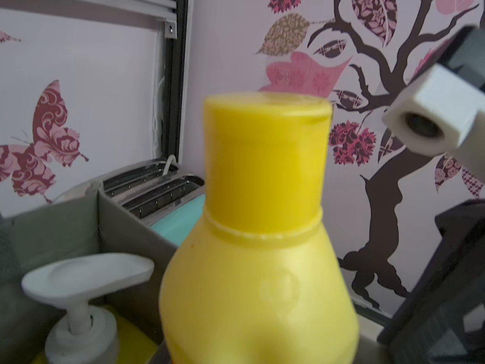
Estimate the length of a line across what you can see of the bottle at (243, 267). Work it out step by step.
True span ~ 4.4 cm
Opposite edges: (164, 277), (335, 256)
Span in pixels = sqrt((335 - 164)**2 + (277 - 256)**2) = 172 px
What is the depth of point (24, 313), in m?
0.160
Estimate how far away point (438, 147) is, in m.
0.129
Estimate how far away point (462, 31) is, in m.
0.122
